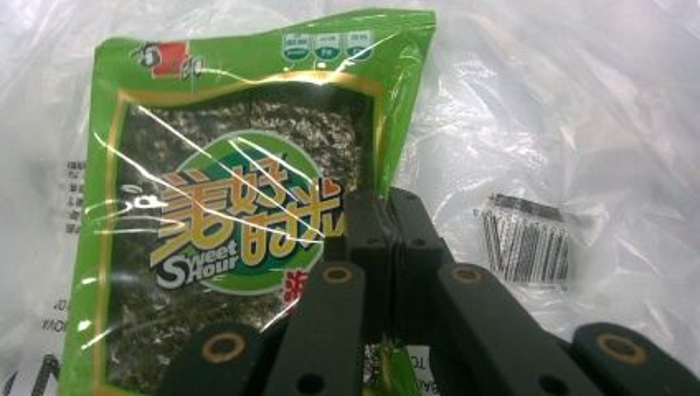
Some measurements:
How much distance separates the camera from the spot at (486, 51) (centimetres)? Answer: 13.2 centimetres
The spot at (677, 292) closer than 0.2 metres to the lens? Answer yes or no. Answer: Yes
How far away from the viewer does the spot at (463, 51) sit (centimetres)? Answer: 13.5 centimetres
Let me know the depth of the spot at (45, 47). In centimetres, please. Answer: 13.3 centimetres
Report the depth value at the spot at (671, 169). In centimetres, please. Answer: 11.3 centimetres
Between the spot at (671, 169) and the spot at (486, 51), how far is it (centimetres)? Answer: 7.1 centimetres
